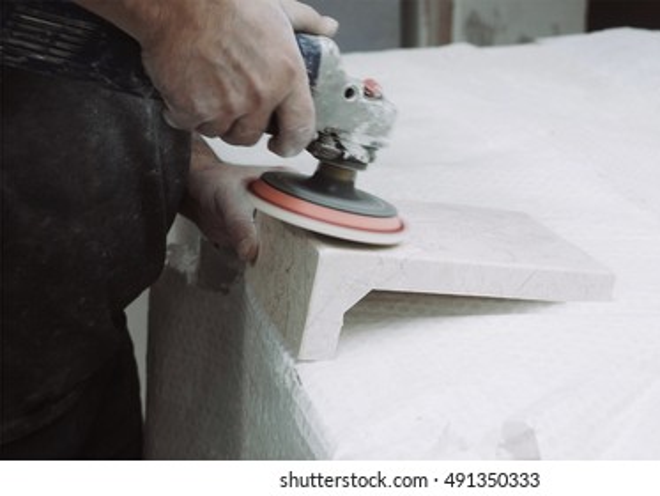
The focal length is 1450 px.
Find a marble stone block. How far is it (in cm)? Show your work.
Location: (414, 266)
Edges: (248, 284), (598, 263)
Apparent size = sqrt((598 - 248)^2 + (284 - 263)^2) = 351 px
True size ≈ 28.7 cm
Depth = focal length * true size / apparent size = 1450 * 28.7 / 351 = 118.6 cm
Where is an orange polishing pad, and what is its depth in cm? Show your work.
Location: (326, 217)
Edges: (250, 195), (402, 238)
Apparent size = sqrt((402 - 250)^2 + (238 - 195)^2) = 158 px
True size ≈ 12.4 cm
Depth = focal length * true size / apparent size = 1450 * 12.4 / 158 = 113.8 cm
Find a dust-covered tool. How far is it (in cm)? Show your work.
Location: (337, 162)
Edges: (330, 234), (337, 46)
Apparent size = sqrt((337 - 330)^2 + (234 - 46)^2) = 188 px
True size ≈ 14.9 cm
Depth = focal length * true size / apparent size = 1450 * 14.9 / 188 = 114.9 cm
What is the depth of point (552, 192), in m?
1.521
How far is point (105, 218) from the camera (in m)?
1.262
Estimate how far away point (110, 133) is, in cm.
124.4
